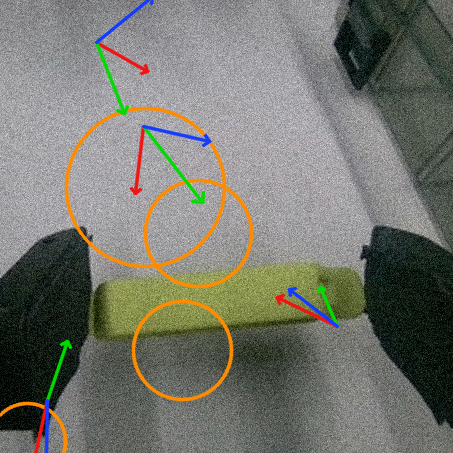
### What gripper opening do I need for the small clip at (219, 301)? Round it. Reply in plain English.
roughly 0.01 m

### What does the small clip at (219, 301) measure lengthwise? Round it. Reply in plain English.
0.06 m or so.

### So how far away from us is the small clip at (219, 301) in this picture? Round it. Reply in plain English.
Depth: 0.08 m.

